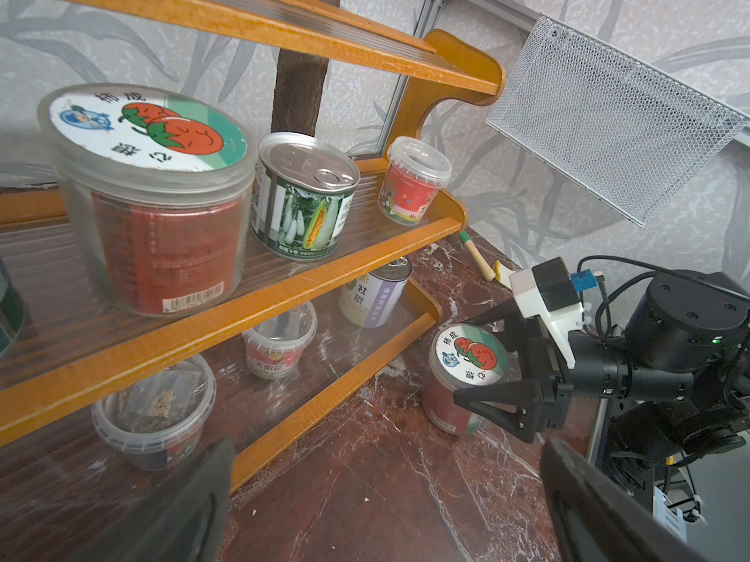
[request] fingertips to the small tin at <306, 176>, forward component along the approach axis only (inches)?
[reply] 6.6
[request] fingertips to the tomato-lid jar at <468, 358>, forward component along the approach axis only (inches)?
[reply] 7.9
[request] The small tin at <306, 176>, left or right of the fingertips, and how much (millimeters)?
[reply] left: 55
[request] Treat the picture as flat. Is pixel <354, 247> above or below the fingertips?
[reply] above
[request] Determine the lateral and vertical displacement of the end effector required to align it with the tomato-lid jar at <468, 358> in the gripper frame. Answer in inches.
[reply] right: 3.5, then down: 5.2
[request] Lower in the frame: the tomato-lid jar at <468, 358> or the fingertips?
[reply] the fingertips
